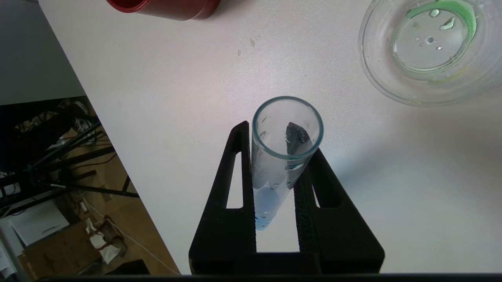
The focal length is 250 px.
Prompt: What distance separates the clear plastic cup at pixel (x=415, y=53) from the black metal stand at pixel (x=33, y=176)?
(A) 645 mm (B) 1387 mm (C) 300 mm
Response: (B)

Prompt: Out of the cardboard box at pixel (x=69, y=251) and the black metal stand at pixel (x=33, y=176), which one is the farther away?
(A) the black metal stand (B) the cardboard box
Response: (B)

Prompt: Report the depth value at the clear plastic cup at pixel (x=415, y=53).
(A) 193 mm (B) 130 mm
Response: (A)

